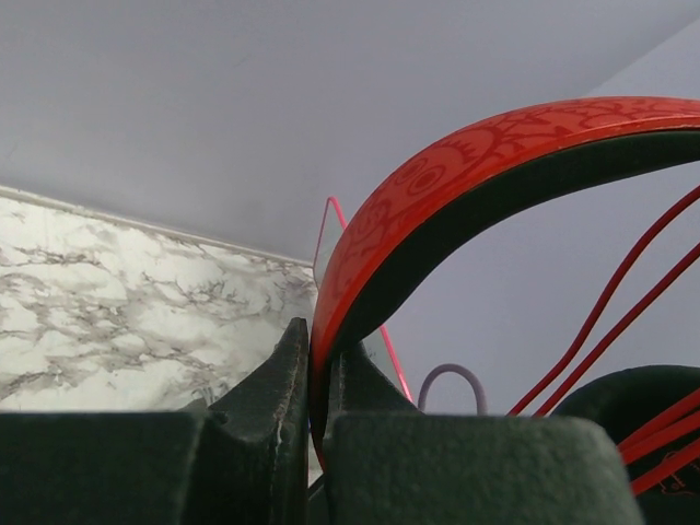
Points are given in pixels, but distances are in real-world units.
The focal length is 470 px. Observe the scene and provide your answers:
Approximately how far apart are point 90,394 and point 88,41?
0.385m

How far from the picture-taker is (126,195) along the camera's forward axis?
684 millimetres

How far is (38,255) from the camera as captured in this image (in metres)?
0.582

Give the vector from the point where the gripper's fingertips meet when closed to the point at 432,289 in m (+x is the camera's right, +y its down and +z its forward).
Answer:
(0.175, 0.034, 0.813)

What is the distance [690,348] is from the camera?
68.8cm

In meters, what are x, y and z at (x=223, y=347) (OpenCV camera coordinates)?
(-0.197, 0.132, 0.735)

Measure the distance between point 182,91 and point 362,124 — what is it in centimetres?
26.7

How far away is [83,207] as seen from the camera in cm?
66.9

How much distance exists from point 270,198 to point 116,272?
27.0cm

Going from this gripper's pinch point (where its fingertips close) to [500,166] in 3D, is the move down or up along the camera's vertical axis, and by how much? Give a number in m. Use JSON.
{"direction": "up", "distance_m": 0.040}

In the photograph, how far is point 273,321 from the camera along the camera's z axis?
857mm

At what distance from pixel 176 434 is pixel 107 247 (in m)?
0.717

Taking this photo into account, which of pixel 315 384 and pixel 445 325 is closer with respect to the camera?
pixel 315 384

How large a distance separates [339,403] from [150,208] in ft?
2.368

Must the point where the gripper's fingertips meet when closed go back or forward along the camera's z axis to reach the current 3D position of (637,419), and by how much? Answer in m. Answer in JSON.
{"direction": "forward", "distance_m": 0.030}

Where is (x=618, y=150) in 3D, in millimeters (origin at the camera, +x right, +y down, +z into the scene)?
(55, -23, 96)

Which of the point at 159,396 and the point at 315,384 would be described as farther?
the point at 159,396

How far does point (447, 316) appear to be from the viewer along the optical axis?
3.058ft

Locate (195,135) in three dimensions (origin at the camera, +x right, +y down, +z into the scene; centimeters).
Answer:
(-20.6, -16.9, 62.9)

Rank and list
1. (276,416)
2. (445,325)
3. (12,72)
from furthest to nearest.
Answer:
(445,325) → (12,72) → (276,416)

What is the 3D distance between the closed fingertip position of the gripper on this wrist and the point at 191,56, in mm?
482

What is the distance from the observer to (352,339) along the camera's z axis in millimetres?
111

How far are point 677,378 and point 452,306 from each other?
2.475ft

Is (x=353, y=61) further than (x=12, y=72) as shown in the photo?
Yes

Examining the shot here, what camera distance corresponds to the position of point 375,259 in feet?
0.340

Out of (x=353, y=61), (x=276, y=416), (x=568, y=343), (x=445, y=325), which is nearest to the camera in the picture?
(x=276, y=416)

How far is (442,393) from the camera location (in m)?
0.913
